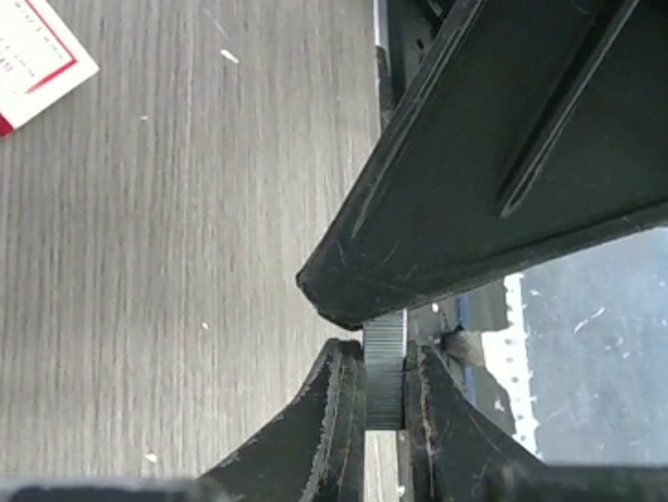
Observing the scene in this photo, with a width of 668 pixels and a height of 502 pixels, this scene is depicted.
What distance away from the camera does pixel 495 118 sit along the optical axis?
0.398 feet

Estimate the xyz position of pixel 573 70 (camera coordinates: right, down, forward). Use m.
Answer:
(0.040, -0.030, 0.118)

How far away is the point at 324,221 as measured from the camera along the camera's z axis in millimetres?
323

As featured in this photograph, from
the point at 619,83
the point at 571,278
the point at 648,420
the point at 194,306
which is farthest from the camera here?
the point at 648,420

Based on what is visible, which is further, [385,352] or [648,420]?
[648,420]

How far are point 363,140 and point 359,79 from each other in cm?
3.2

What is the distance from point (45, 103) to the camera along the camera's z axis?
218 millimetres

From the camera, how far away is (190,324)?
25.9cm

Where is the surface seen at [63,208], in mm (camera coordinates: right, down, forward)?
(-84, -13, 233)

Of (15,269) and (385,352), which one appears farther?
(15,269)

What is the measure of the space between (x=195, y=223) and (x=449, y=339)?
0.518 feet

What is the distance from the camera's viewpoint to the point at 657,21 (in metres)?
0.118

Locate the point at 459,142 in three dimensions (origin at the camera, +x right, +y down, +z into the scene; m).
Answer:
(0.021, -0.018, 0.122)

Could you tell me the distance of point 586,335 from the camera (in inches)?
19.54

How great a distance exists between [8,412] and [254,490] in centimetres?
15.9

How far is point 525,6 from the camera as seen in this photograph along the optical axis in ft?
0.391

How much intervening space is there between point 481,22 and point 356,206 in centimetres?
3.7

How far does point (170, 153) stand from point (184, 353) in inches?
2.85

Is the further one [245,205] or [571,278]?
[571,278]

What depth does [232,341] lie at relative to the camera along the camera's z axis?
27.1 centimetres

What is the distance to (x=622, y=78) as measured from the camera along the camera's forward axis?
0.391ft

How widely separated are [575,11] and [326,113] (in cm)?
22.3

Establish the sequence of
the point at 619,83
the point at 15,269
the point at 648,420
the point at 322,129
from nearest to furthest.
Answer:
the point at 619,83 < the point at 15,269 < the point at 322,129 < the point at 648,420
